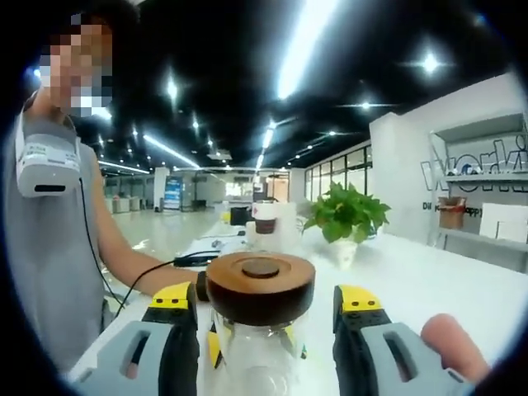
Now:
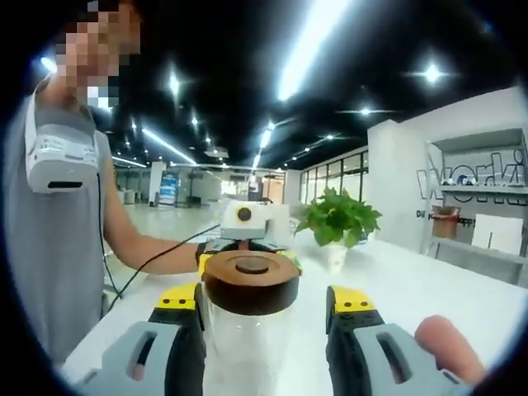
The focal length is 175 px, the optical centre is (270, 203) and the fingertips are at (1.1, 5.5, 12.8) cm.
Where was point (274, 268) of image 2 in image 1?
[285, 270]
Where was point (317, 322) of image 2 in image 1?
[323, 321]
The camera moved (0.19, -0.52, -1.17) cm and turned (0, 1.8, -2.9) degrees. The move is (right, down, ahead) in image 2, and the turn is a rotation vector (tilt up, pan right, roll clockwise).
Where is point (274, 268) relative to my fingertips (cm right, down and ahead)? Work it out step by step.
Same point in image 1: (285, 270)
Lens distortion: small
Without the rotation = (285, 270) rotated by (0, -1.8, 2.9) degrees = (276, 270)
Shift in x = 276 - 274 = 2 px, too small to triangulate
Depth by eye ≈ 12.0 cm
Right of the camera ≈ 0.2 cm
Down from the camera ≈ 4.6 cm
Offset = (right, down, depth) - fingertips = (0.2, 4.6, 12.0) - (1.1, 5.5, 12.8) = (-0.9, -0.9, -0.8) cm
Would the fingertips close on that exact spot? yes
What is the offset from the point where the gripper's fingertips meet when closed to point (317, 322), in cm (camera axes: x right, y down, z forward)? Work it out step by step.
Same point in image 1: (323, 321)
Lens distortion: too large to triangulate
Depth by eye ≈ 28.1 cm
Right of the camera ≈ 9.2 cm
Down from the camera ≈ 23.8 cm
Offset = (right, down, depth) - fingertips = (9.2, 23.8, 28.1) - (1.1, 5.5, 12.8) = (8.1, 18.3, 15.3) cm
Would the fingertips close on that exact spot? no
